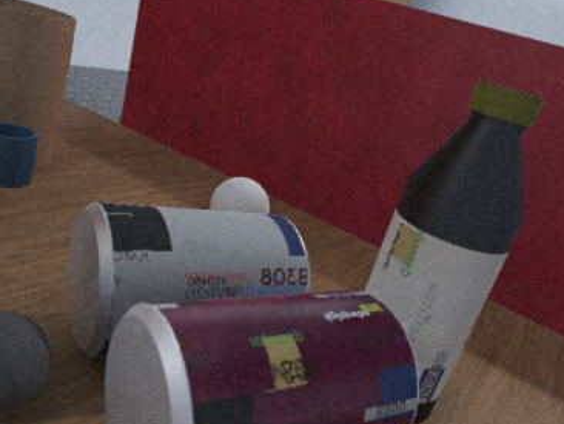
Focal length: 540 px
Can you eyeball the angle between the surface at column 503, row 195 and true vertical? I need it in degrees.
25°.
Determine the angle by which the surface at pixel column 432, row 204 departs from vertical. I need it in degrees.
1°.
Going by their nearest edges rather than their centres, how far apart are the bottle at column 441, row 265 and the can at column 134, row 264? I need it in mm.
28 millimetres.
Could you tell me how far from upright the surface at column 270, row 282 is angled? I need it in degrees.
27°.
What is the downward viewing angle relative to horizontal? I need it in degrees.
18°.
